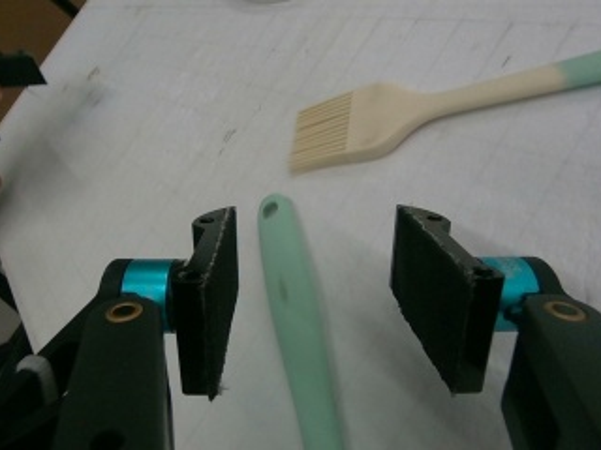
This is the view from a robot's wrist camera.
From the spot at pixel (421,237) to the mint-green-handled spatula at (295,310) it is 2.6 inches.
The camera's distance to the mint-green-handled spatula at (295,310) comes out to 5.6 inches.
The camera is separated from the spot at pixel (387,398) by 4.6 inches.
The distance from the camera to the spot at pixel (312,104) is 7.4 inches.
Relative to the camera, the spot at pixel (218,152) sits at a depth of 8.3 inches.
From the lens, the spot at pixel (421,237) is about 3.5 inches away.
